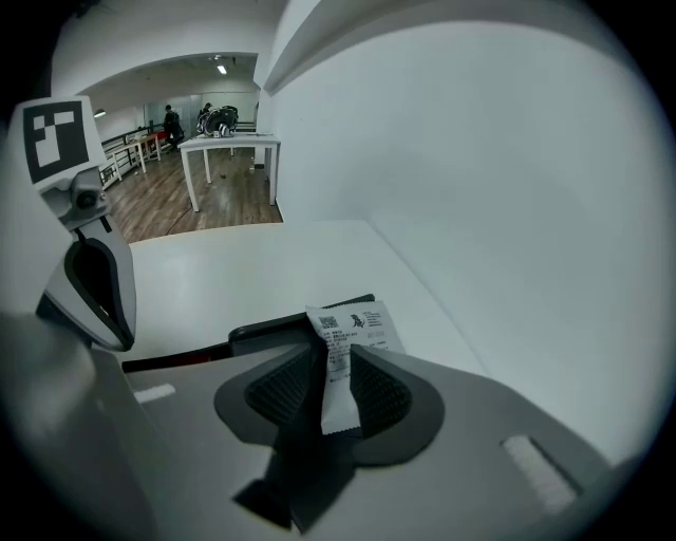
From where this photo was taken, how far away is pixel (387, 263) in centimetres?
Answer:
The range from the camera to pixel (387, 263) is 33.0 centimeters.
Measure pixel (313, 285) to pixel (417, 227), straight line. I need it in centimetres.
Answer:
A string stretched from pixel (313, 285) to pixel (417, 227) would measure 24.7 centimeters.
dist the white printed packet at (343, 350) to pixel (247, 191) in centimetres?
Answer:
Going straight from the white printed packet at (343, 350) to pixel (247, 191) covers 254.5 centimeters.
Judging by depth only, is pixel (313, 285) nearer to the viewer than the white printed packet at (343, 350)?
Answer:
no
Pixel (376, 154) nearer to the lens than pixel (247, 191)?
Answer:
yes
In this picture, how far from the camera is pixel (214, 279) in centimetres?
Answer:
Along the camera's viewing axis, pixel (214, 279) is 20.8 centimeters out.
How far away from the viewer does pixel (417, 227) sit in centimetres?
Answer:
Pixel (417, 227) is at a depth of 31.1 centimeters.
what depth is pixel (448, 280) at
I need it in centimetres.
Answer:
Measured from the camera, pixel (448, 280) is 26.5 centimeters away.
